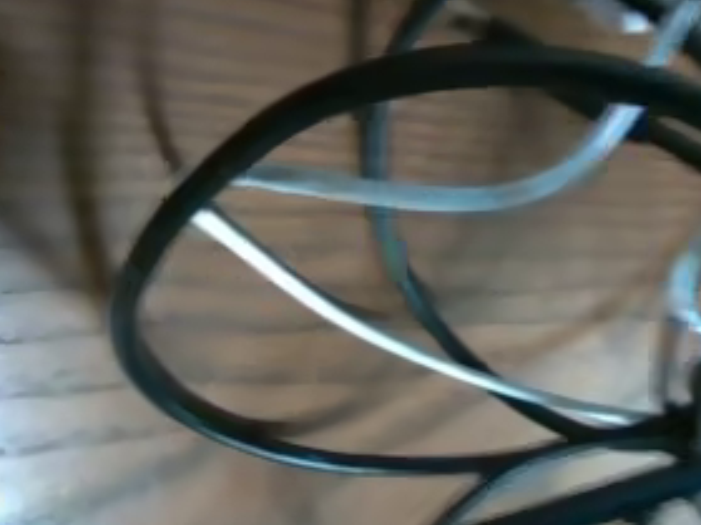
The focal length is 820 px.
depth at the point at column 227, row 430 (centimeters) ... 17
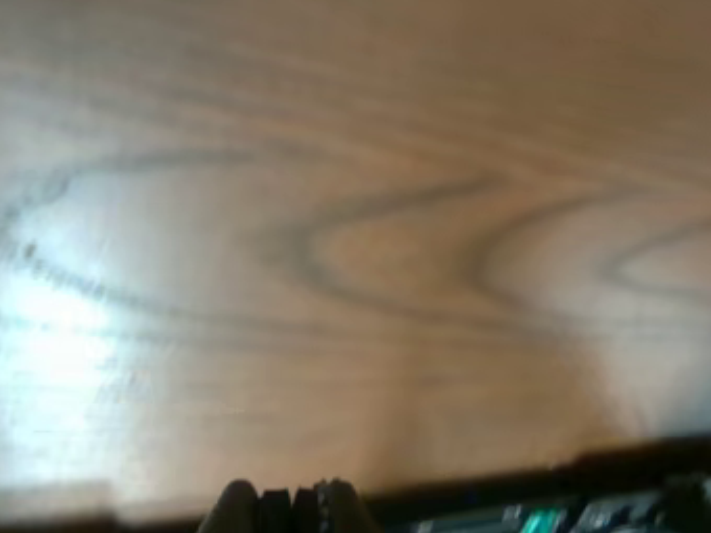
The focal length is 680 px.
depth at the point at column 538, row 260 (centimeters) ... 35
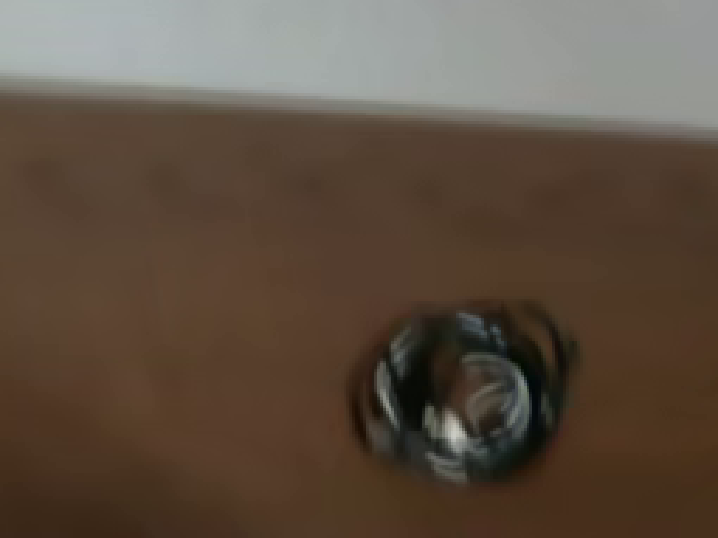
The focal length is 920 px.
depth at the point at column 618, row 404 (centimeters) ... 60
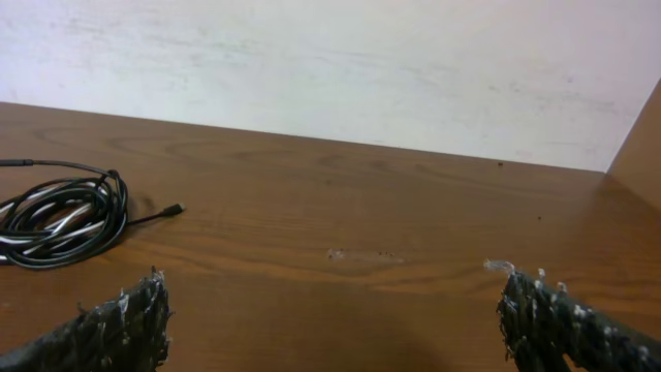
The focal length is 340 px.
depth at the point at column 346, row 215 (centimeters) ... 42
